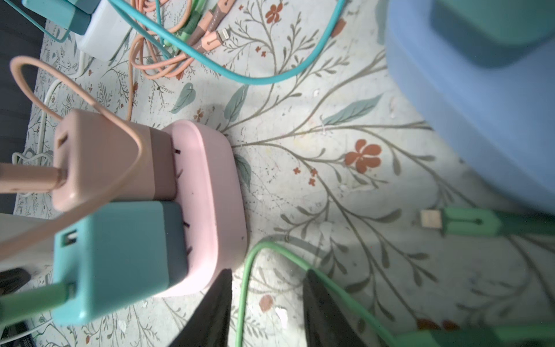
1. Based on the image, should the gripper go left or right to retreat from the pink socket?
Right.
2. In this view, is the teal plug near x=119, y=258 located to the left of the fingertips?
Yes.
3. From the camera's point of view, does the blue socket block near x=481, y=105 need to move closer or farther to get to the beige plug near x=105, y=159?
Farther.
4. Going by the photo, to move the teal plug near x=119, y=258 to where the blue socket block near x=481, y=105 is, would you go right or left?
Right.
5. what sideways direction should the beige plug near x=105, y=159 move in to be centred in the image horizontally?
Right.
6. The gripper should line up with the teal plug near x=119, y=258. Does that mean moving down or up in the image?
Up.
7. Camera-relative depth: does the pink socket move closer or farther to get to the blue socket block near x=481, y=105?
Closer.
